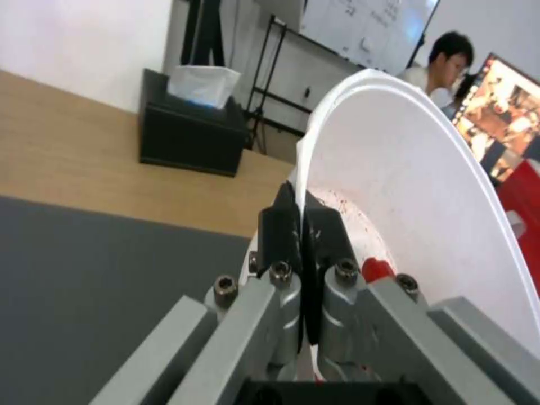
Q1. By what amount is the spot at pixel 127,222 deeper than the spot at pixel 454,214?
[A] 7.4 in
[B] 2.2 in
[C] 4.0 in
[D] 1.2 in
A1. A

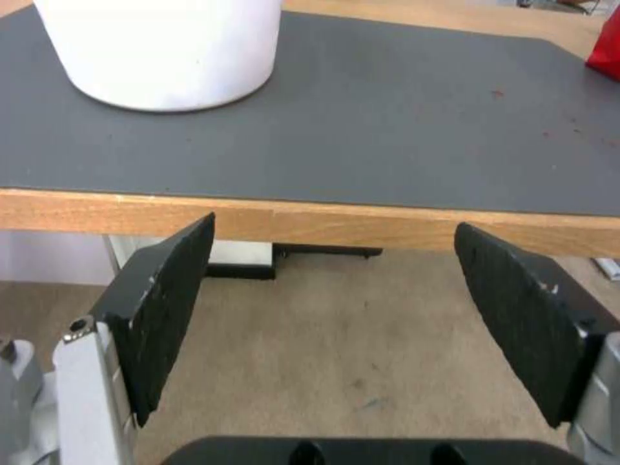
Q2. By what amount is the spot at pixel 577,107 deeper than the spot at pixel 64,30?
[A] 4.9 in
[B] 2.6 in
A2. A

